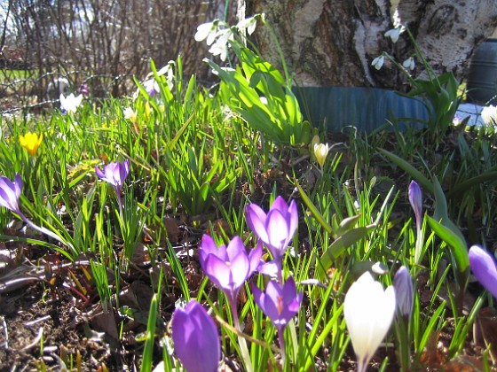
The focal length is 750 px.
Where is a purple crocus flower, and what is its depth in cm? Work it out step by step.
Pixel: (229, 267)
Edges: (208, 235), (239, 327)
Apparent span = sqrt((239 - 208)^2 + (327 - 235)^2) = 97 px
Actual span: about 6.9 cm
Distance from the camera = focal length * actual span / apparent span = 750 * 6.9 / 97 = 53.4 cm
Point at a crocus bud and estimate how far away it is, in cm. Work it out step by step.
Pixel: (404, 291)
Edges: (401, 267), (406, 319)
Apparent span = sqrt((406 - 401)^2 + (319 - 267)^2) = 52 px
Actual span: about 3.9 cm
Distance from the camera = focal length * actual span / apparent span = 750 * 3.9 / 52 = 56.2 cm
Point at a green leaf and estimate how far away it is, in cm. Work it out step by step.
Pixel: (453, 244)
Edges: (429, 216), (468, 268)
Apparent span = sqrt((468 - 429)^2 + (268 - 216)^2) = 65 px
Actual span: about 5.4 cm
Distance from the camera = focal length * actual span / apparent span = 750 * 5.4 / 65 = 62.3 cm
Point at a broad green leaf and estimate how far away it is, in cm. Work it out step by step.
Pixel: (341, 247)
Edges: (317, 270), (375, 225)
Apparent span = sqrt((375 - 317)^2 + (270 - 225)^2) = 73 px
Actual span: about 6.4 cm
Distance from the camera = focal length * actual span / apparent span = 750 * 6.4 / 73 = 65.8 cm
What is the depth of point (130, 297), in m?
0.727
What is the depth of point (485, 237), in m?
0.887
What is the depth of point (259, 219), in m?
0.584
